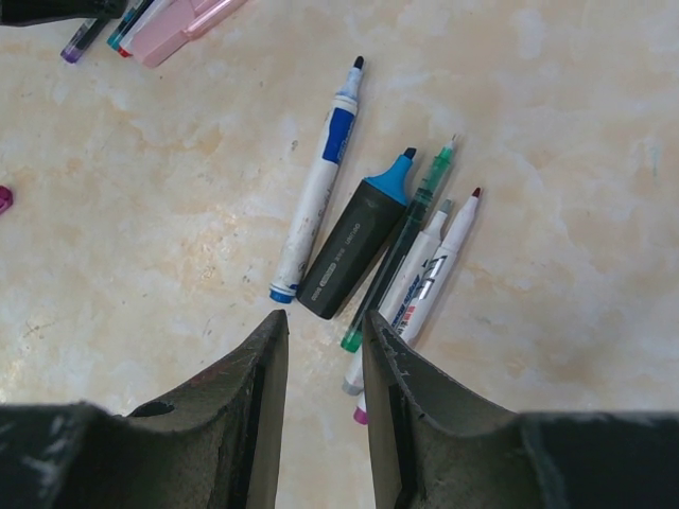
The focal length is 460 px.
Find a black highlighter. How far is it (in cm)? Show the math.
Pixel: (372, 212)
Edges: (313, 312), (411, 148)
Span in pixels = √((411 - 313)² + (312 - 148)²) = 191 px
Physical span ≈ 9.9 cm
Distance from the camera = focal length · physical span / span in pixels = 460 · 9.9 / 191 = 23.8 cm
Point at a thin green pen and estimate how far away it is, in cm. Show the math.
Pixel: (417, 211)
Edges: (347, 350), (454, 136)
Span in pixels = √((454 - 347)² + (350 - 136)²) = 239 px
Physical span ≈ 12.4 cm
Distance from the camera = focal length · physical span / span in pixels = 460 · 12.4 / 239 = 23.9 cm
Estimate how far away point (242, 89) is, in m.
0.28
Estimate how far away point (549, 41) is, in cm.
22.2
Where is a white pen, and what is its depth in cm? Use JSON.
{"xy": [345, 105], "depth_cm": 24.1}
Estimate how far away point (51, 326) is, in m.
0.32
